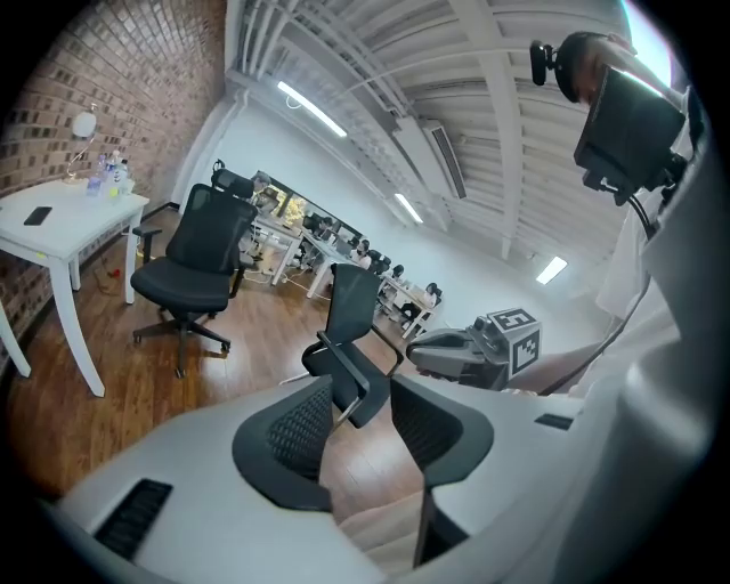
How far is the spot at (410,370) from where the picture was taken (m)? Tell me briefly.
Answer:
It's roughly 2.33 metres from the lens.
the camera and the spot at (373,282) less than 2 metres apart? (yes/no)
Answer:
yes
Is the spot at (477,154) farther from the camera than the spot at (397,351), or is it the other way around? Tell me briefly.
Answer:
The more distant is the spot at (477,154).
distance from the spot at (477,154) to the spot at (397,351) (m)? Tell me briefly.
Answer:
That's roughly 2.69 metres.
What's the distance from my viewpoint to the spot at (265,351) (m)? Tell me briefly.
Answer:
About 1.23 metres from the camera.
